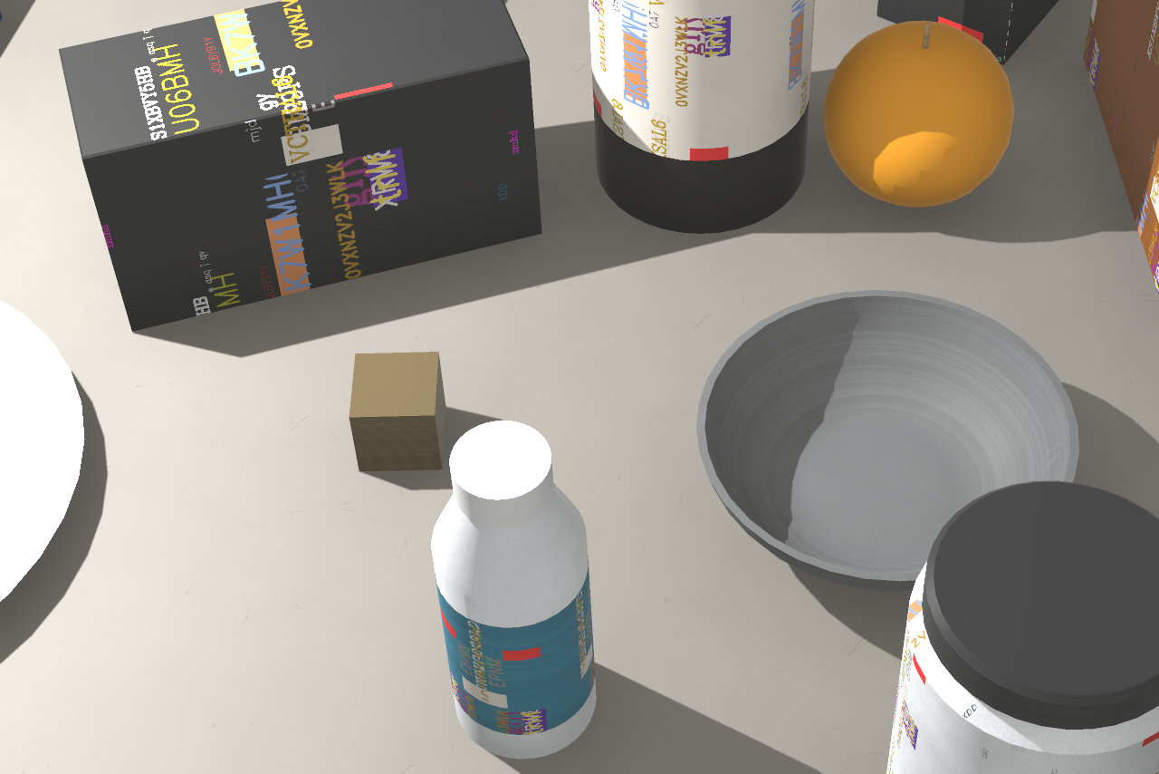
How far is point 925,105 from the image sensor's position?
0.813m

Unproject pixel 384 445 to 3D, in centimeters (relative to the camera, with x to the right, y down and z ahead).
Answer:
(-7.1, 2.1, 77.3)

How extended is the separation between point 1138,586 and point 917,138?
301 mm

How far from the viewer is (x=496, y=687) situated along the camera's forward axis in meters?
0.669

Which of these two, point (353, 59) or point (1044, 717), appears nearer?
point (1044, 717)

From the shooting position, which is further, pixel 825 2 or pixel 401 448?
pixel 825 2

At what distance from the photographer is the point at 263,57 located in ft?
2.620

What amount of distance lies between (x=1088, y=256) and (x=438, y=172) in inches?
10.25

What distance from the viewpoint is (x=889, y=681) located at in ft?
2.345

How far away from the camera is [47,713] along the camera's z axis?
0.719 metres

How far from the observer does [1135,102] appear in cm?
84.3

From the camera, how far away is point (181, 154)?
30.61 inches

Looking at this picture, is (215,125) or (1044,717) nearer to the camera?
(1044,717)

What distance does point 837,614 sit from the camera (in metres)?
0.734

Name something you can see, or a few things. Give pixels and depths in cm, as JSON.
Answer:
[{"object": "block", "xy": [397, 411], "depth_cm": 76.2}, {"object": "bowl", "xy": [876, 430], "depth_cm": 78.2}]

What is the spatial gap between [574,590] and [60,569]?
0.711ft

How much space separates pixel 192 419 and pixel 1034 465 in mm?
314

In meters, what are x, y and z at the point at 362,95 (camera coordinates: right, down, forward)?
(-0.080, -0.108, 0.783)
